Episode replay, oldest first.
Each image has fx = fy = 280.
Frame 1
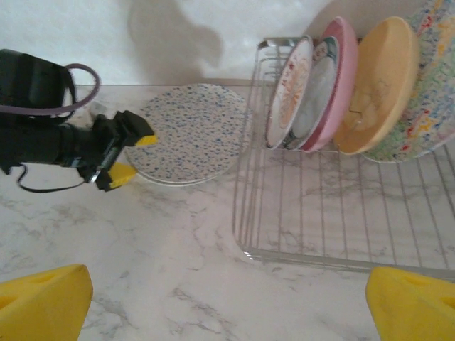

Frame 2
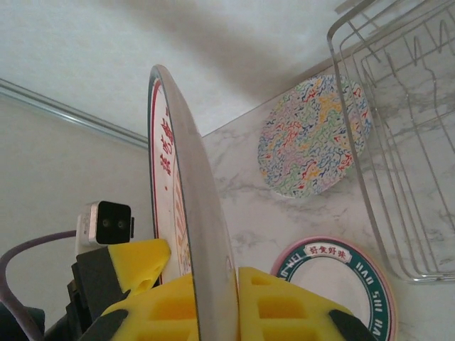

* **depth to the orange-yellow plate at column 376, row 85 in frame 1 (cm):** 39.4
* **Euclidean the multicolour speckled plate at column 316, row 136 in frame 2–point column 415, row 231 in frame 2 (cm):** 23.4
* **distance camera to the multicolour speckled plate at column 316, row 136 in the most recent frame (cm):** 53.3
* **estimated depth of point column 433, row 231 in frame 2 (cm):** 36.2
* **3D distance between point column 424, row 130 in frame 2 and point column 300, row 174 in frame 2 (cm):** 20.9
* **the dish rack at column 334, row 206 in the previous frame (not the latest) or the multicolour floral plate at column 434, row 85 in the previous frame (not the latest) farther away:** dish rack
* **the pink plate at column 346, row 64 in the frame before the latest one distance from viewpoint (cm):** 33.3
